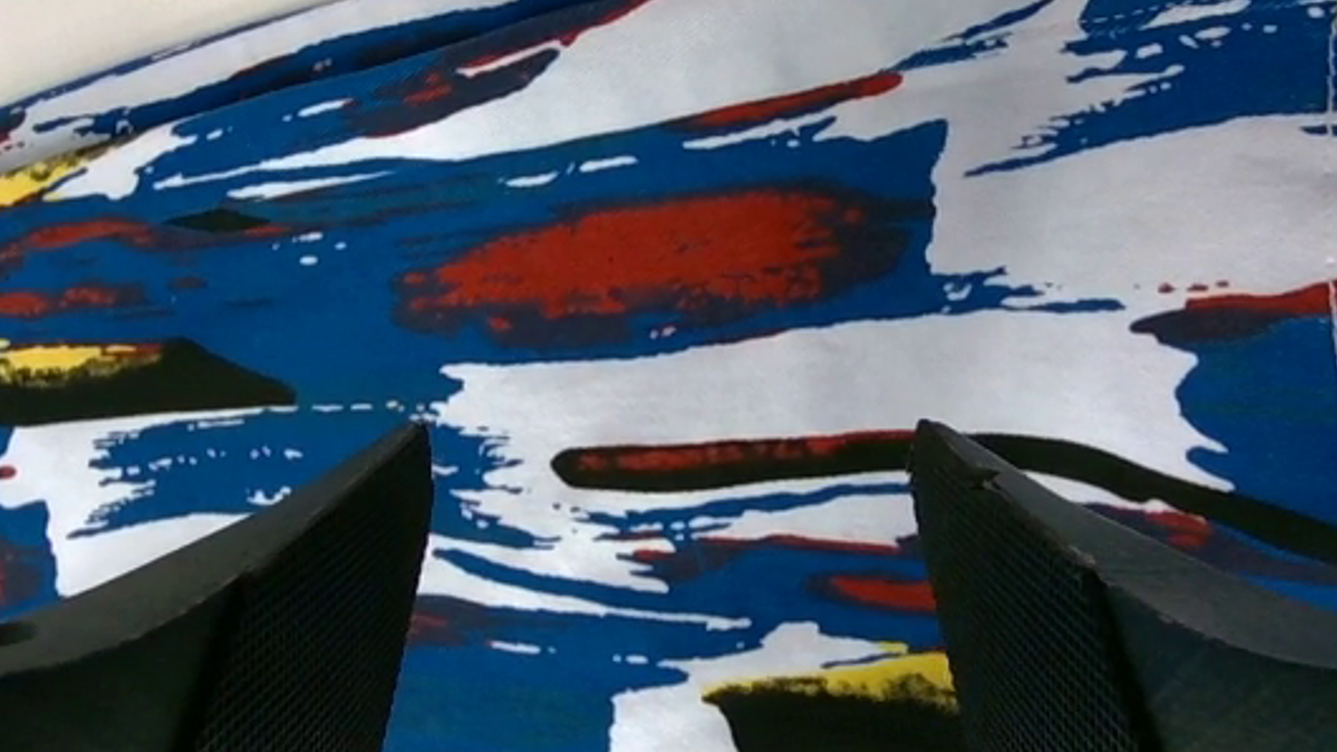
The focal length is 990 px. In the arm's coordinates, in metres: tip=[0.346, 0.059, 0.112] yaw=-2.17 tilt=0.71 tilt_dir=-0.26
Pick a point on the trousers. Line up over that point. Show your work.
Trousers: at (710, 256)
Where the gripper would land: (767, 329)
Offset right in the image ~ -0.015 m
Offset up in the image ~ 0.016 m
Image right, in the arm's axes = (cos(yaw), sin(yaw)) = (cos(-2.17), sin(-2.17)) = (-0.564, -0.826)
Image up, in the arm's axes = (-sin(yaw), cos(yaw)) = (0.826, -0.564)
Move = offset right * image right + offset up * image up = -0.015 * (-0.564, -0.826) + 0.016 * (0.826, -0.564) = (0.022, 0.003) m
Target = tip + move = (0.346, 0.059) + (0.022, 0.003) = (0.368, 0.062) m
Length of the move = sqrt(0.022**2 + 0.003**2) = 0.022 m
Already lined up (within 0.02 m)? 0.022 >= 0.02, so no
